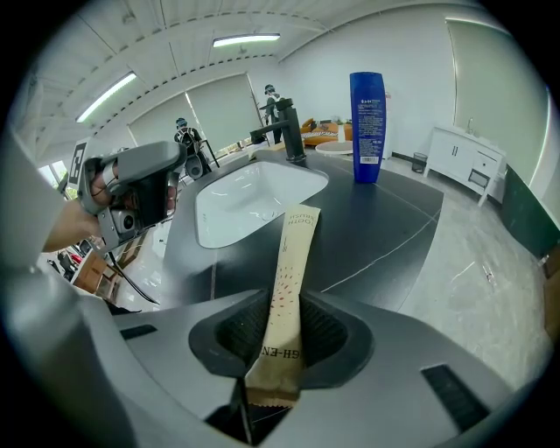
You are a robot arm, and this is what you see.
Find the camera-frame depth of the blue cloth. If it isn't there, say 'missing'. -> missing
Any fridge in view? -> No.
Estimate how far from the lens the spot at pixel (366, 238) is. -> 14.6 centimeters.
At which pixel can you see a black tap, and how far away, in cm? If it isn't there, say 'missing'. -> (290, 133), 34.6 centimeters
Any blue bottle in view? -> Yes.
